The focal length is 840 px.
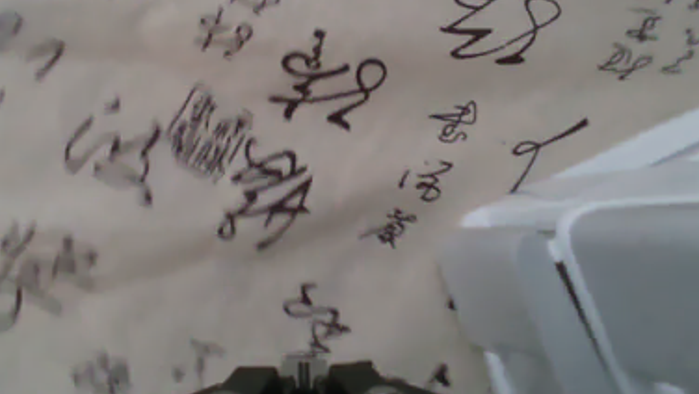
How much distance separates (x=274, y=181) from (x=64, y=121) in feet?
0.273

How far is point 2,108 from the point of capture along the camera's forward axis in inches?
12.26

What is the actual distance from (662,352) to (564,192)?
4.19 inches

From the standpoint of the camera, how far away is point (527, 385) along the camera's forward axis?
0.960 ft

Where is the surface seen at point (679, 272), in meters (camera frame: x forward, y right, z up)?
(0.188, 0.072, -0.016)

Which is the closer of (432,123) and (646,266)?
(646,266)

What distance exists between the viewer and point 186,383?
1.049ft

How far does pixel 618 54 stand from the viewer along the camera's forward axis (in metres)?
0.354

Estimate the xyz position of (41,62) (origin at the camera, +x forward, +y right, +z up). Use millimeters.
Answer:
(315, -118, 51)

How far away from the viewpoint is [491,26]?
345mm

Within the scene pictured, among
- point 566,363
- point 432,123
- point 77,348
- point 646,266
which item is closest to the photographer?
point 646,266

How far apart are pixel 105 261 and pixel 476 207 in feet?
0.483

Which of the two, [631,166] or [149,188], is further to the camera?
[631,166]

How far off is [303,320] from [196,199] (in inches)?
2.47

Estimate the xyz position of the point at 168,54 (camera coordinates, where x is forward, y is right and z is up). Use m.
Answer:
(0.323, -0.071, 0.056)

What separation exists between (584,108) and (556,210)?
4.01 inches

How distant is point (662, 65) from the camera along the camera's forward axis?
1.168ft

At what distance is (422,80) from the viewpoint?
34.0 centimetres

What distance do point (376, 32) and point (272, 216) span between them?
0.281 feet

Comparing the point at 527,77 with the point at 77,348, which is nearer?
the point at 77,348

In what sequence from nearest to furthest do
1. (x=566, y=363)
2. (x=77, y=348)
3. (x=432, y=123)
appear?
(x=566, y=363) → (x=77, y=348) → (x=432, y=123)

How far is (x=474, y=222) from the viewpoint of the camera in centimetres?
33.7

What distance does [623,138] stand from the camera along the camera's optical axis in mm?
353
